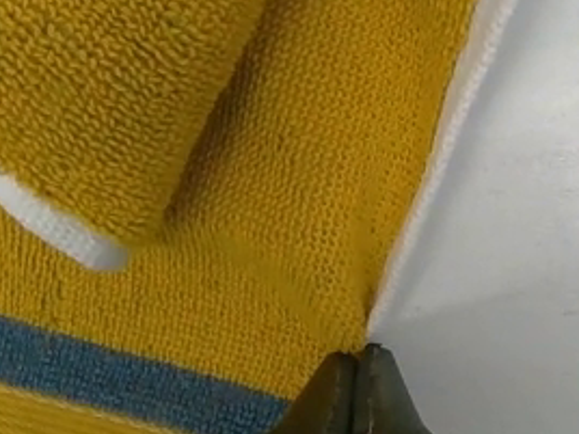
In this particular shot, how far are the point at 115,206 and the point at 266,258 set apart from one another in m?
0.029

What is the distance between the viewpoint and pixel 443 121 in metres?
0.131

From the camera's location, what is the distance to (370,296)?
5.60 inches

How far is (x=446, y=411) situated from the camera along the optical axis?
0.149m

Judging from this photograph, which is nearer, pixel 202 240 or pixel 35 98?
pixel 35 98

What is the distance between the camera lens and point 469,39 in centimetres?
12.6

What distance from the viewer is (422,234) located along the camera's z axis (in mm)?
139

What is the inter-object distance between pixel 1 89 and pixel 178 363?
57 mm

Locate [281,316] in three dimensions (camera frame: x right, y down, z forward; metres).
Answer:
(-0.001, 0.017, 0.145)

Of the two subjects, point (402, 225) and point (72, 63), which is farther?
point (402, 225)

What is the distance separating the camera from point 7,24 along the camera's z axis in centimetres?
11.5

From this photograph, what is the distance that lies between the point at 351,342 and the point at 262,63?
0.049 metres

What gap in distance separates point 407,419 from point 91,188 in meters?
0.053

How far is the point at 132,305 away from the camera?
0.490 ft

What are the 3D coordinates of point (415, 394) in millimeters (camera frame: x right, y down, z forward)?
(22, 31, 149)

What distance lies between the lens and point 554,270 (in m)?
0.137

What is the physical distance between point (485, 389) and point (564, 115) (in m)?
0.050

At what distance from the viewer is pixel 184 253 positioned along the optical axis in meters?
0.144

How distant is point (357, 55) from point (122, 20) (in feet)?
0.117

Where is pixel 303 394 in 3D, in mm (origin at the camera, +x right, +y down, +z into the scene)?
(2, 25, 120)
